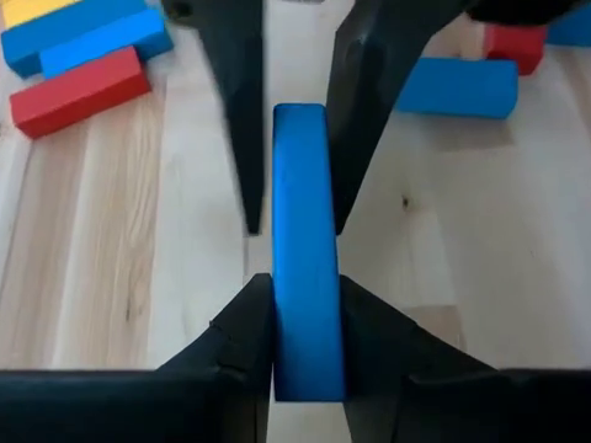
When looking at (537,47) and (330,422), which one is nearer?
(330,422)

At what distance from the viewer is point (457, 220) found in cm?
18.6

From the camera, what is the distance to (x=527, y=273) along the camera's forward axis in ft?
0.575

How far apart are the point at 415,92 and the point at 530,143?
60 mm

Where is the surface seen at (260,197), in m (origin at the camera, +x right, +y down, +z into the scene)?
(-0.010, -0.007, 0.110)

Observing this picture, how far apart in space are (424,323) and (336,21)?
0.583 feet

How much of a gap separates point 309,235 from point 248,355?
0.123 ft

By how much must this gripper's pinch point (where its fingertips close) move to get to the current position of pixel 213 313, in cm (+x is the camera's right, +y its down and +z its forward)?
(-3.8, 2.1, 6.4)

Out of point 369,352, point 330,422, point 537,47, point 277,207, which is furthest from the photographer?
point 537,47

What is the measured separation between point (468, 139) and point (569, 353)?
0.103 m

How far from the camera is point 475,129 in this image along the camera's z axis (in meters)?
0.204

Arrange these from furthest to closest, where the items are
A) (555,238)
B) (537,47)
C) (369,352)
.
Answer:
(537,47)
(555,238)
(369,352)

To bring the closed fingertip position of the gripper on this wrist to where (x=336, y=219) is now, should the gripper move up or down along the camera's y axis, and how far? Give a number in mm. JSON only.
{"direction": "up", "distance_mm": 21}

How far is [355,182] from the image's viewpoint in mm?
113

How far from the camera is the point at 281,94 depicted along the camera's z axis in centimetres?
22.0

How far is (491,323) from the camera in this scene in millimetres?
168

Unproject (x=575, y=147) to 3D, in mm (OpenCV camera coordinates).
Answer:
(132, -35, 198)

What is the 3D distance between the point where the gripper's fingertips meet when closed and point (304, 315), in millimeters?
24

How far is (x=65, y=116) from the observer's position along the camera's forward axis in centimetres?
21.4

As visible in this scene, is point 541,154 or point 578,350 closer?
point 578,350

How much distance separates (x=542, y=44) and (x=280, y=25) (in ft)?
0.455

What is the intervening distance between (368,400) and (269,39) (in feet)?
0.715

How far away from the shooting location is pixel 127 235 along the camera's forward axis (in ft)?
0.626

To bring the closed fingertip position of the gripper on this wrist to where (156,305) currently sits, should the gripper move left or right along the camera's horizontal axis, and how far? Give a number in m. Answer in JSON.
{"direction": "left", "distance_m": 0.065}

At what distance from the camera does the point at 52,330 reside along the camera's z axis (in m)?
0.174

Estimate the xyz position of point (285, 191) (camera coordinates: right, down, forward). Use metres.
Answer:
(-0.003, -0.007, 0.099)

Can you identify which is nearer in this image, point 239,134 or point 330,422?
point 239,134
